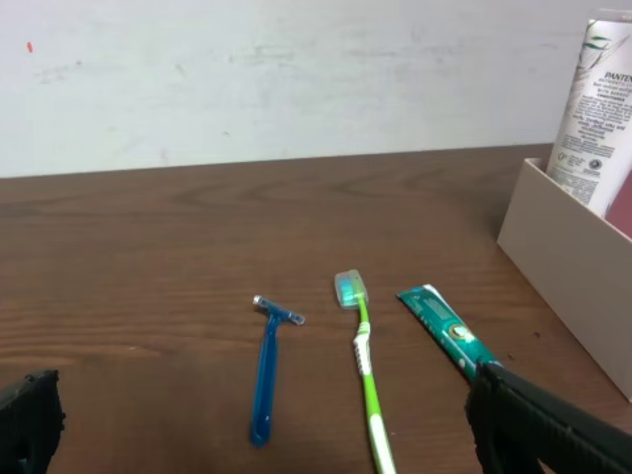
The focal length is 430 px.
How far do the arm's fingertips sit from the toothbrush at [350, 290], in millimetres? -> 276 millimetres
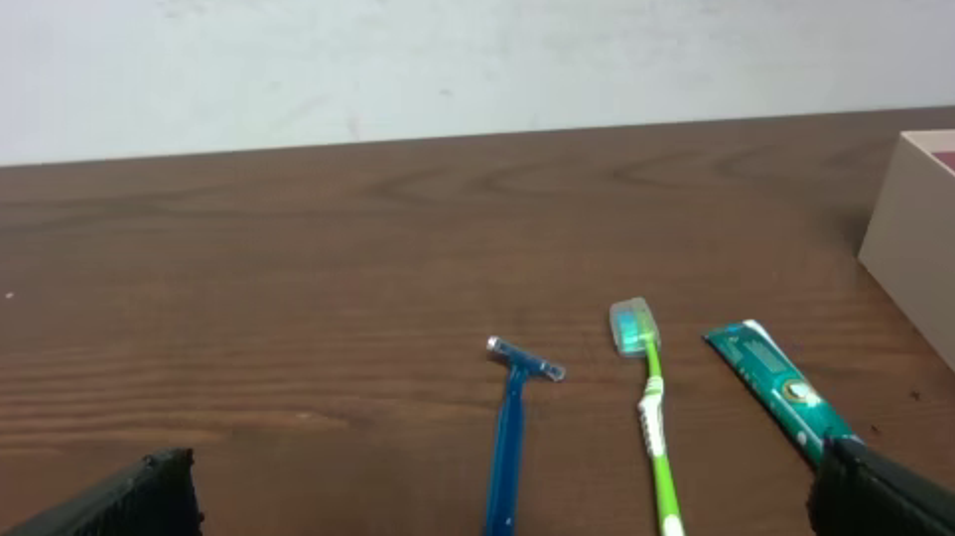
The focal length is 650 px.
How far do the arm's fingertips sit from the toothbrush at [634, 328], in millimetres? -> 275 millimetres
